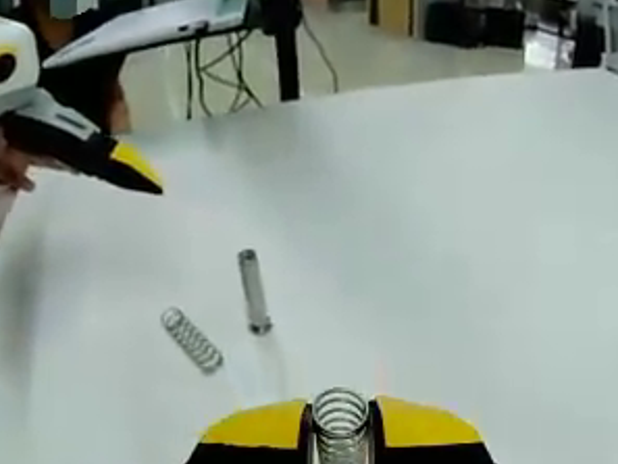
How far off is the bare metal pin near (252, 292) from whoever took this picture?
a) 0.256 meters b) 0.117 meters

a

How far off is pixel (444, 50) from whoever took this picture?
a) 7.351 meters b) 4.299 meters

b

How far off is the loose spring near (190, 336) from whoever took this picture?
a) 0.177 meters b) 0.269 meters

b

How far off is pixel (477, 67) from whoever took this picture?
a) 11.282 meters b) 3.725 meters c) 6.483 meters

b

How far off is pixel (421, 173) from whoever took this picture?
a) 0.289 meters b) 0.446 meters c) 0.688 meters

b

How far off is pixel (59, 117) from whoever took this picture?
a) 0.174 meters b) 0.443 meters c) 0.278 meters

c

